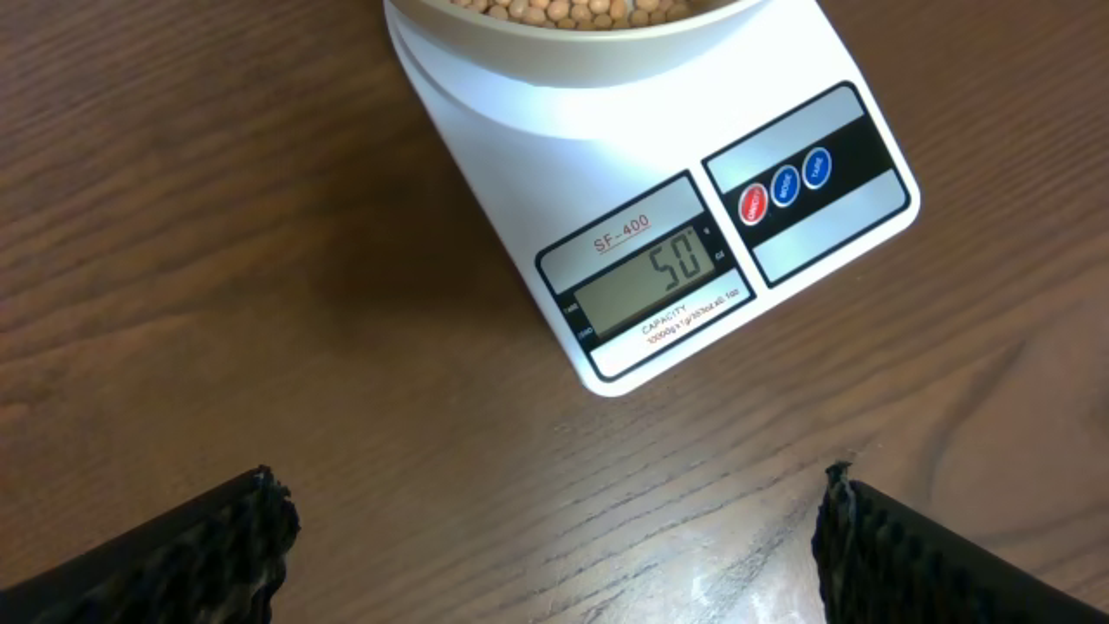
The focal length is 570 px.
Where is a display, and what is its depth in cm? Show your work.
Location: (655, 276)
Endpoints: (586, 313), (703, 248)
Span in the image = √((703 − 586)² + (313 − 248)²) = 134 px
Real span ≈ 5.0 cm
Depth = focal length × real span / span in the image = 570 × 5.0 / 134 = 21.3 cm
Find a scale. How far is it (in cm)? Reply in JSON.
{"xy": [683, 189], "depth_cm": 20.9}
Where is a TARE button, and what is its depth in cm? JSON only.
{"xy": [787, 184], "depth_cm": 21.2}
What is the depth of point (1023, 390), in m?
0.227
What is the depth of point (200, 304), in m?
0.225
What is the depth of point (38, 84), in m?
0.232
